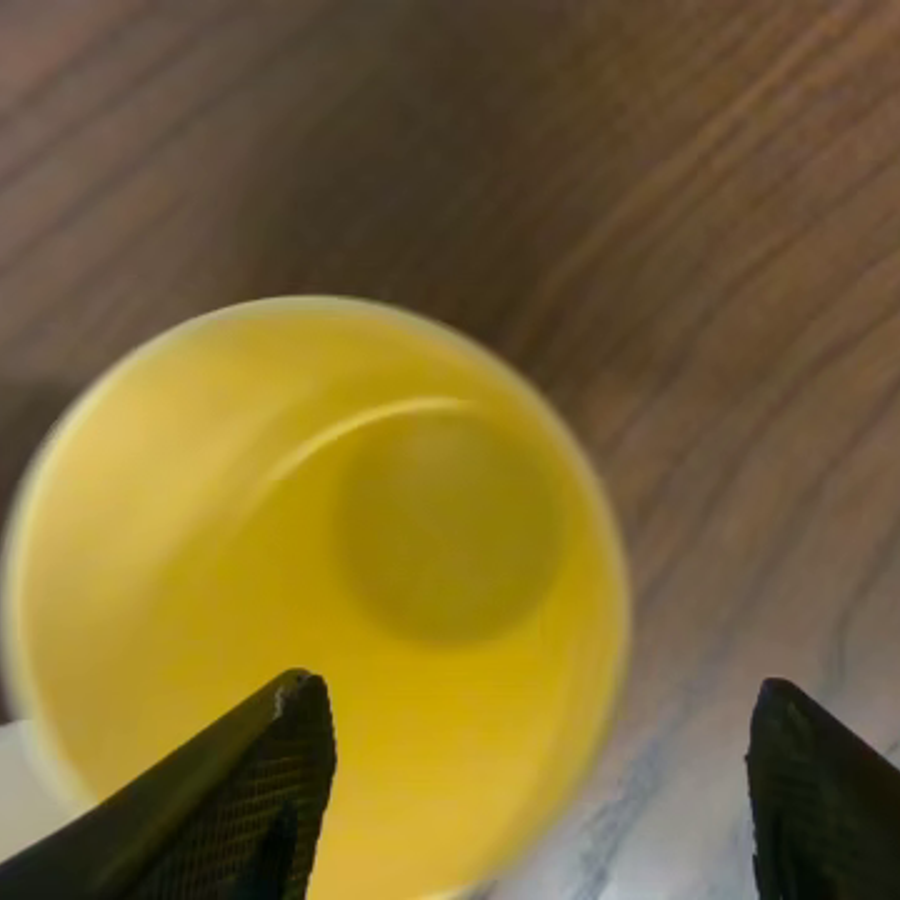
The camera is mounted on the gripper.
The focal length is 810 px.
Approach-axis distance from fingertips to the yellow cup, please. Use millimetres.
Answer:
80mm
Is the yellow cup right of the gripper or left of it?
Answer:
Left
